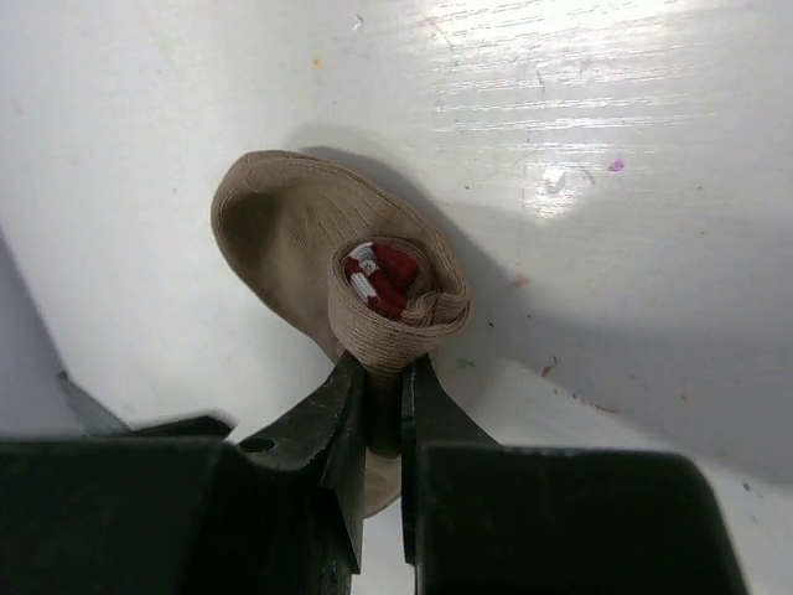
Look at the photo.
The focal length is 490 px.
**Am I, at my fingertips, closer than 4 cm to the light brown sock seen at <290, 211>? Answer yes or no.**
No

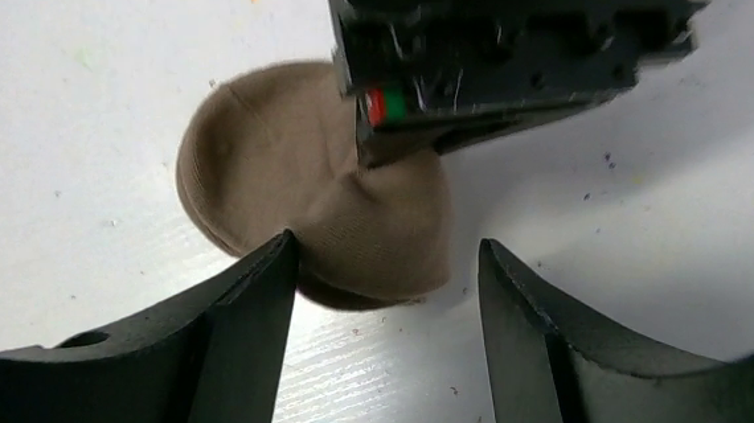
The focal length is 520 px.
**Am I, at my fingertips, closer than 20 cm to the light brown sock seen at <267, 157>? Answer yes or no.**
Yes

